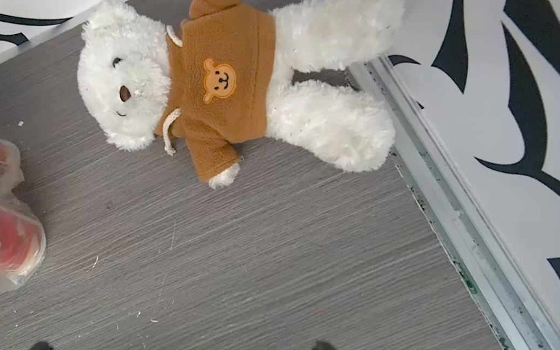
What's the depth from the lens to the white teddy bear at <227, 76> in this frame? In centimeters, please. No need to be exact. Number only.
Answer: 35
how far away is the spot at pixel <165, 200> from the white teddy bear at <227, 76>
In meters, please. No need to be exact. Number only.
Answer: 0.15
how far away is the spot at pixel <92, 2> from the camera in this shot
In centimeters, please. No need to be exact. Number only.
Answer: 48
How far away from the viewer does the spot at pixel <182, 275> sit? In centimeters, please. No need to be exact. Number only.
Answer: 38
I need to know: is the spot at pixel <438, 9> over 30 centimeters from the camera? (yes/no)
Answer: Yes
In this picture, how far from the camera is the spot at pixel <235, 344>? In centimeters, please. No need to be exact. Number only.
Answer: 36
